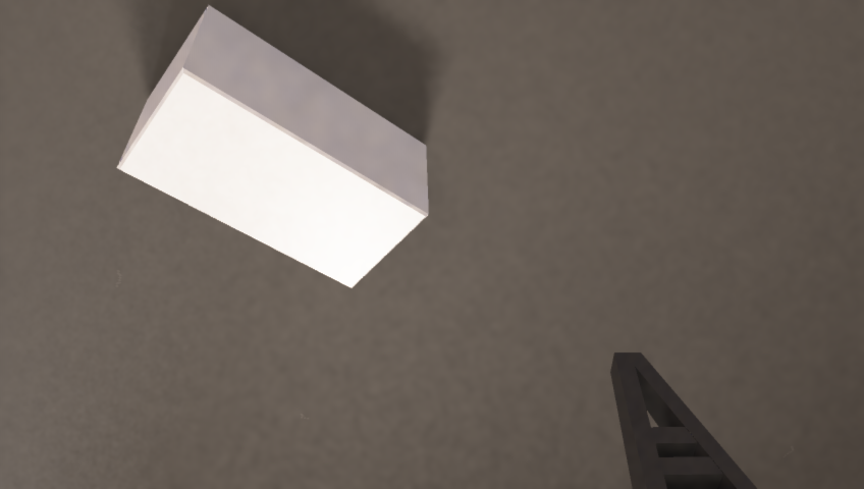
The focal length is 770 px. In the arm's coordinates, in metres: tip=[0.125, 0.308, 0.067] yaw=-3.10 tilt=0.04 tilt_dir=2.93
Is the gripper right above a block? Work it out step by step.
Block: at (278, 153)
Spot straight below the gripper: (308, 198)
Error right in the picture: about -0.004 m
Error up in the picture: about 0.009 m
Picture right, in the arm's axes = (cos(yaw), sin(yaw)) = (cos(-3.10), sin(-3.10)) = (-0.999, -0.042)
Picture up, in the arm's axes = (-sin(yaw), cos(yaw)) = (0.042, -0.999)
Move = error right * picture right + error up * picture up = -0.004 * (-0.999, -0.042) + 0.009 * (0.042, -0.999) = (0.004, -0.009) m
New position = tip + move = (0.125, 0.308) + (0.004, -0.009) = (0.129, 0.299) m
Distance to move = sqrt(0.004^2 + (-0.009)^2) = 0.010 m
Lined up (within 0.02 m)? 0.010 < 0.02, so yes
